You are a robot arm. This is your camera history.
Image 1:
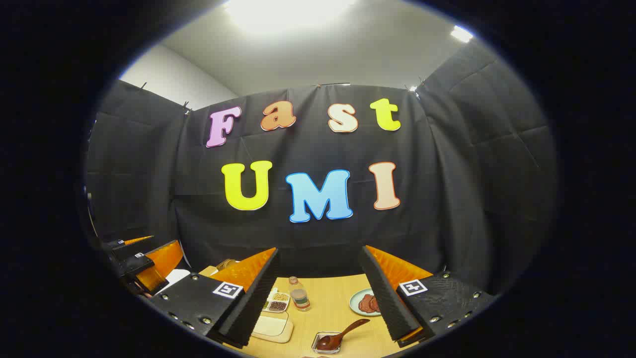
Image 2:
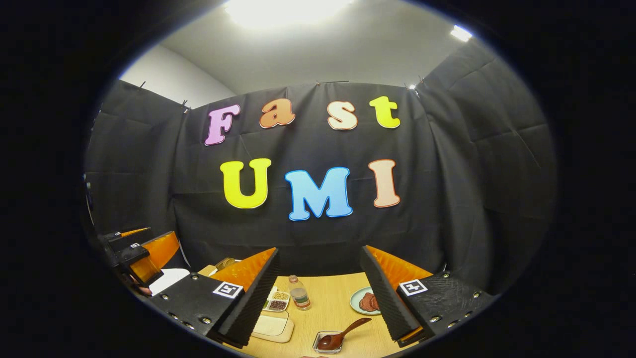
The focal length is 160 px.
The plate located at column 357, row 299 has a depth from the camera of 18.1 inches.
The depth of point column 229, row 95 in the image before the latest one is 80.1 inches.
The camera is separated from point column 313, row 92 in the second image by 41.2 inches.
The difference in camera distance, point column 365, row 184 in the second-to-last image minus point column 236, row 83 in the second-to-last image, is -39.0 inches.
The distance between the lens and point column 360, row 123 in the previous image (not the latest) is 39.0 inches.
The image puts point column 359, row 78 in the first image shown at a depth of 81.4 inches.
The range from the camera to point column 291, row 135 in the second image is 37.5 inches.
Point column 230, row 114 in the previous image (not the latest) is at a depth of 36.2 inches.
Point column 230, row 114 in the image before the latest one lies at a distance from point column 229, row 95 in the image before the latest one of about 72.0 inches.
